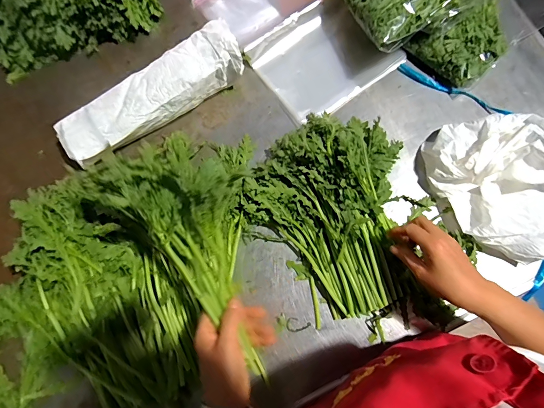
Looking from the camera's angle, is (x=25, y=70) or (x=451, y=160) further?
(x=25, y=70)

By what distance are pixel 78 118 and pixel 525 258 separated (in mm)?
740

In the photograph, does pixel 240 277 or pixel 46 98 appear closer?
pixel 240 277

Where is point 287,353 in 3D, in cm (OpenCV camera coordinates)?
(2.5, 22.8, 48.9)

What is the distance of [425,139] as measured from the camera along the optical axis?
0.545m

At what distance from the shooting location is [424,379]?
25.0 cm

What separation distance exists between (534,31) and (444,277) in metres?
0.524

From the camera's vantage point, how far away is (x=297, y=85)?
60.9cm

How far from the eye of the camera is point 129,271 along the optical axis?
474 millimetres

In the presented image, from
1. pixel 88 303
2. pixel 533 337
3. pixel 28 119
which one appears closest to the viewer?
pixel 533 337

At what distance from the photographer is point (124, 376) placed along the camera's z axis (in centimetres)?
46.3

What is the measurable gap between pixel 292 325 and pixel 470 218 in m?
0.329

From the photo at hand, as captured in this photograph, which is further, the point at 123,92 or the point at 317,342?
the point at 123,92

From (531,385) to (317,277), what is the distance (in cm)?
31.4

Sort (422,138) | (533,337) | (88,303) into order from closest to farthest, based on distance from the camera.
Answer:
(533,337), (88,303), (422,138)

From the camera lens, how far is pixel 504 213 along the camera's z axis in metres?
0.452

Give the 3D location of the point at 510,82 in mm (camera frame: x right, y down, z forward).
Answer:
(434, -221, 538)

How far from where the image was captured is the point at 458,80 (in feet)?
1.764

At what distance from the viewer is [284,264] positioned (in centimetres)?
52.1

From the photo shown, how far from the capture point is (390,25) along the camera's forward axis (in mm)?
500

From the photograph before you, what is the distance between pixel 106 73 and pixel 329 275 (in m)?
0.560

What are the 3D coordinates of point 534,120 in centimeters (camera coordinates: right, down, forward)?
(41.9, -13.4, 46.9)

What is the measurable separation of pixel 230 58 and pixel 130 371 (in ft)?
1.617
